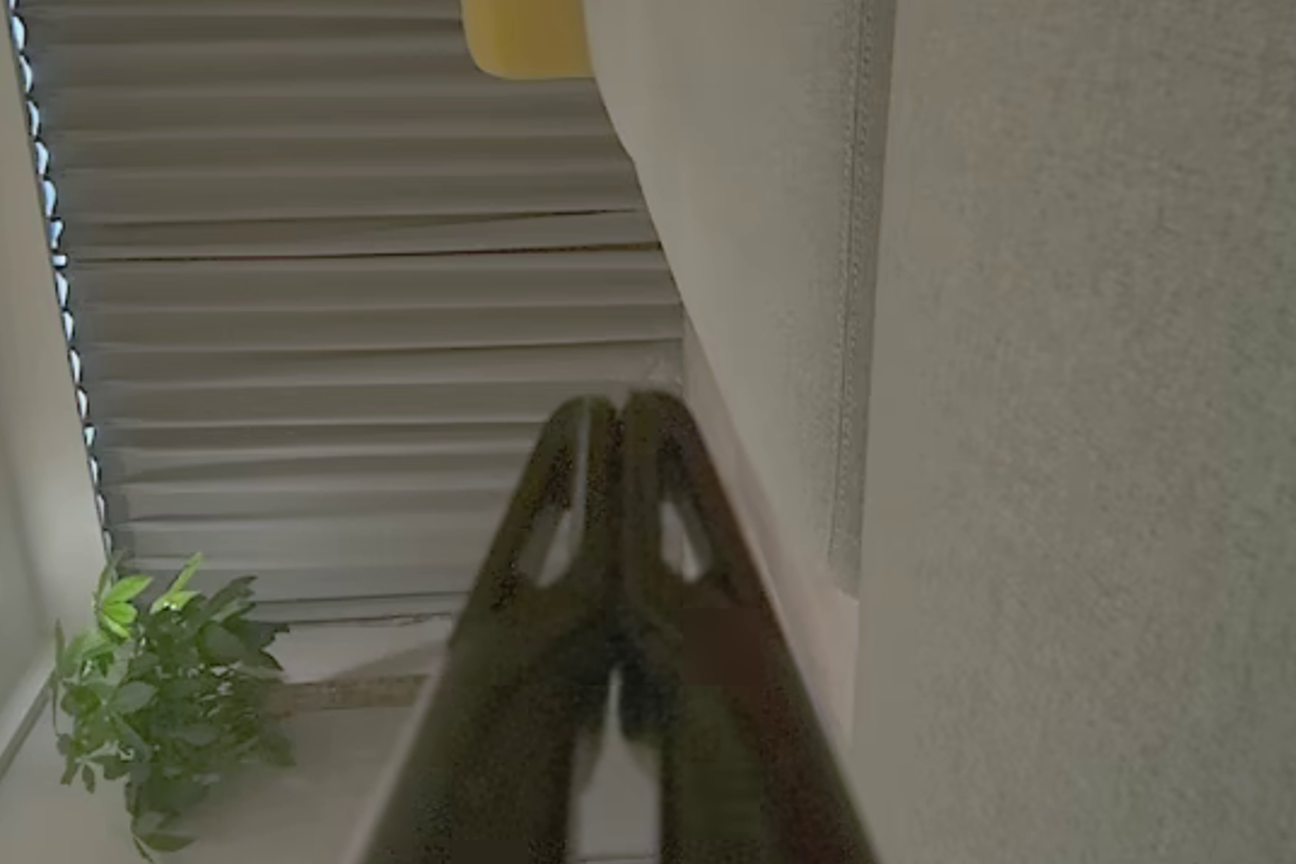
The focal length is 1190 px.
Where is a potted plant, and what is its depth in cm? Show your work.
Location: (172, 672)
Edge pixels: (61, 720), (266, 705)
Span in pixels = sqrt((266 - 61)^2 + (720 - 705)^2) = 206 px
Real span: about 57.3 cm
Depth = focal length * real span / span in pixels = 1190 * 57.3 / 206 = 331.0 cm
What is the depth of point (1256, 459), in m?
0.180
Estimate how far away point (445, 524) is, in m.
4.267
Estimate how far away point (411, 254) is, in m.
3.902
